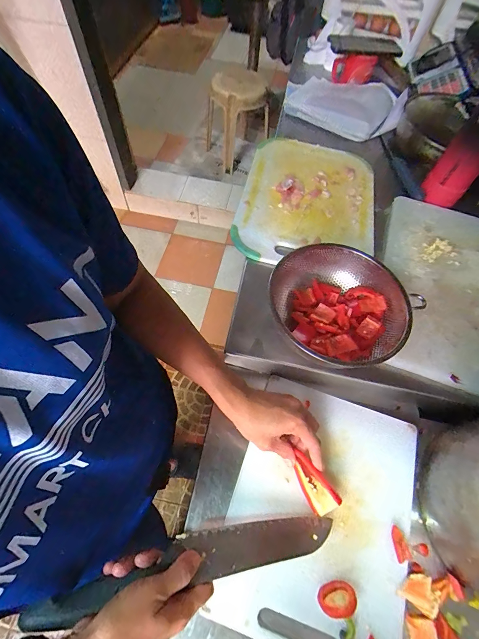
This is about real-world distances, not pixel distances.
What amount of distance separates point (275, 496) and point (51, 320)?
331mm

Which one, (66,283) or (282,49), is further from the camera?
(282,49)

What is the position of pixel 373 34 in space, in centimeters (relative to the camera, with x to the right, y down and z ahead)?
(35.6, -76.0, 81.3)

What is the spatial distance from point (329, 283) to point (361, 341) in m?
0.113

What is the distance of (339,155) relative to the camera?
0.648 meters

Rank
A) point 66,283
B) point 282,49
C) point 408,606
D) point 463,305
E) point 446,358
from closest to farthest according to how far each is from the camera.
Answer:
1. point 66,283
2. point 408,606
3. point 446,358
4. point 463,305
5. point 282,49

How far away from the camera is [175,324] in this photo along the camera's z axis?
382mm

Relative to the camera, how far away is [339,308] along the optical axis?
0.435m

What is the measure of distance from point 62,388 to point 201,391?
3.485ft

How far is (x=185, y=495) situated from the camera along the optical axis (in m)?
1.064

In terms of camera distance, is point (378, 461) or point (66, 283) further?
point (378, 461)

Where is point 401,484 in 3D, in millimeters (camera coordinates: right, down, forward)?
(204, 208, 384)

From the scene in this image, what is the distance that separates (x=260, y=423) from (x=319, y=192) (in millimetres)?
456

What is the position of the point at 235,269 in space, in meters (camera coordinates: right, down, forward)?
(-0.018, -0.246, 1.506)

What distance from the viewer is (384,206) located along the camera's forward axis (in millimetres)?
605

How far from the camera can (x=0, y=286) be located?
161 mm

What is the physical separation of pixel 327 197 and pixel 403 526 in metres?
0.529

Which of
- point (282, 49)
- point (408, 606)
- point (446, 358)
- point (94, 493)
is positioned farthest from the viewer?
point (282, 49)

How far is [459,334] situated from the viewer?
1.507ft

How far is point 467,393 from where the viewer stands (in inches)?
16.56

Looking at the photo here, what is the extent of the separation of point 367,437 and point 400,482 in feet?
0.199

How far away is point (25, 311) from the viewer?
0.565 ft

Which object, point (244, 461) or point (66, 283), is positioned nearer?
point (66, 283)
